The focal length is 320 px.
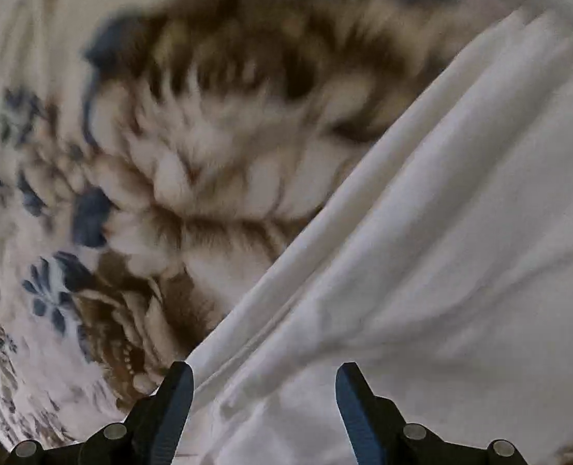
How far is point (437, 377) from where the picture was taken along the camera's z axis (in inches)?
4.64

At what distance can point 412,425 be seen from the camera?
0.070 metres

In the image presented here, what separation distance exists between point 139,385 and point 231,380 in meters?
0.081

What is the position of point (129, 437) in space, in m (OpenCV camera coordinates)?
(-0.041, 0.052, 0.062)

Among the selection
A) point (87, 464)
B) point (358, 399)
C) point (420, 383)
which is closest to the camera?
point (87, 464)

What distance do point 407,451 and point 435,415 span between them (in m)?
0.073

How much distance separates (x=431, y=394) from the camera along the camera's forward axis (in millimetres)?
118

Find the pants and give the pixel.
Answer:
(472,246)

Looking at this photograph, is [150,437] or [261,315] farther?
[261,315]

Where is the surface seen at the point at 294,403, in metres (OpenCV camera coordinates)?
(0.005, 0.083, 0.139)

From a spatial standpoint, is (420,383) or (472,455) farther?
(420,383)

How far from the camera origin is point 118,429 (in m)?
0.064

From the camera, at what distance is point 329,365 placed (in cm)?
13.1

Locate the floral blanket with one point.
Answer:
(162, 143)

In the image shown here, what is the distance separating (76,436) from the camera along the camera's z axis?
23.6 centimetres

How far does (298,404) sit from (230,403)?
0.038 metres

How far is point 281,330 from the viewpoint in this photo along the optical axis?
131mm

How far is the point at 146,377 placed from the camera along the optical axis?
0.173 metres
